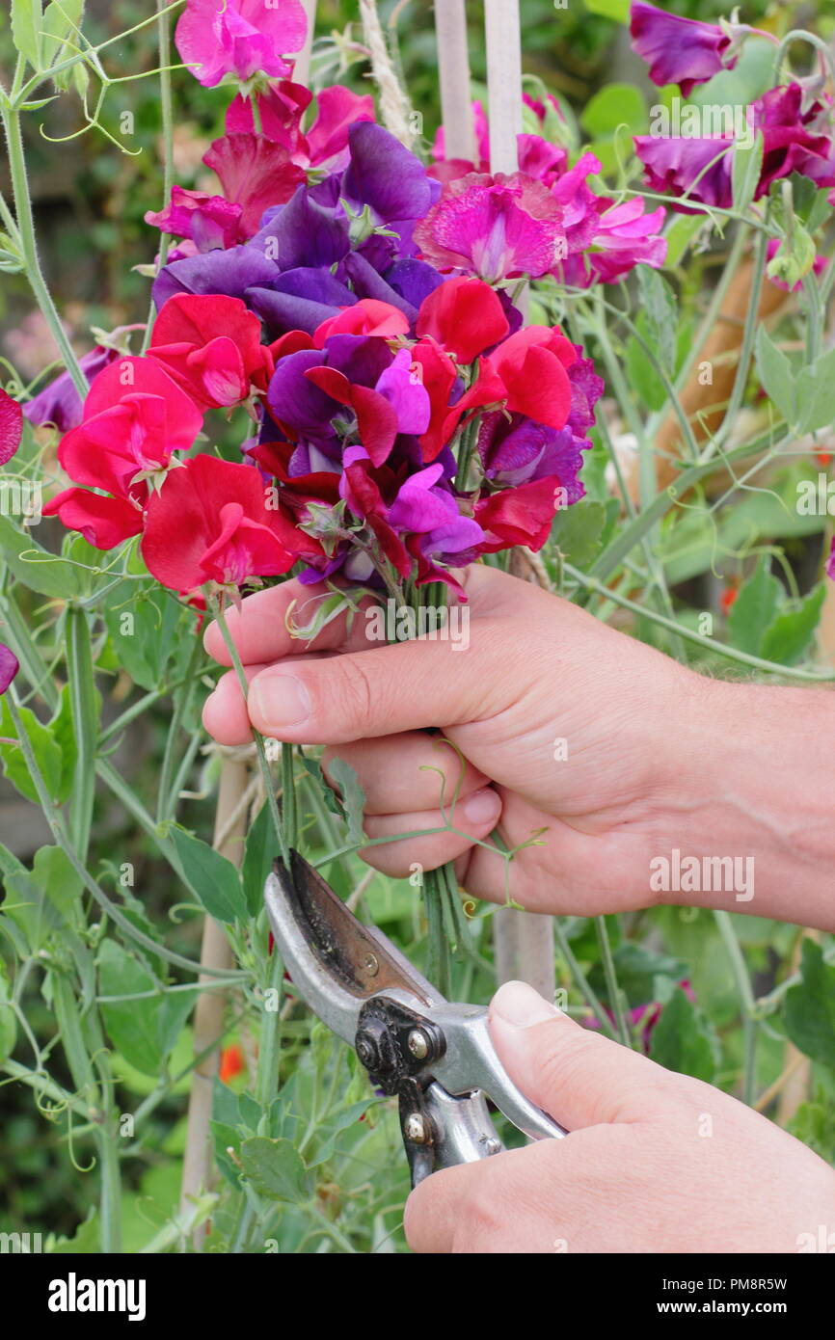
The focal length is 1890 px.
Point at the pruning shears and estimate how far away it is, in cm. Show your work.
Position in the image: (398, 1026)
Edge pixels: (270, 875), (500, 1148)
Size in the image = √((500 - 270)² + (1148 - 875)²) = 357 px
Physical size ≈ 9.7 cm
Distance from the camera = focal length · physical size / size in the image = 1890 · 9.7 / 357 = 51.4 cm
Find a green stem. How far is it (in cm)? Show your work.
Position in the image: (81, 727)
Edge pixels: (75, 605), (83, 858)
Size in the image = √((83 - 75)² + (858 - 605)²) = 253 px
Physical size ≈ 7.3 cm
Distance from the camera = focal length · physical size / size in the image = 1890 · 7.3 / 253 = 54.5 cm
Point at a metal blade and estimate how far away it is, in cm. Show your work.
Position in the image: (333, 949)
Edge pixels: (271, 875), (426, 1005)
Size in the image = √((426 - 271)² + (1005 - 875)²) = 202 px
Physical size ≈ 5.7 cm
Distance from the camera = focal length · physical size / size in the image = 1890 · 5.7 / 202 = 53.3 cm
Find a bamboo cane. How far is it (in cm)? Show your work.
Position in the image: (212, 1000)
Edge pixels: (196, 1249), (232, 755)
Size in the image = √((232 - 196)² + (1249 - 755)²) = 495 px
Physical size ≈ 16.7 cm
Distance from the camera = focal length · physical size / size in the image = 1890 · 16.7 / 495 = 63.8 cm
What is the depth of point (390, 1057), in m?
0.51
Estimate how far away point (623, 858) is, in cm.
62.4
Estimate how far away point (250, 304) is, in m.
0.48
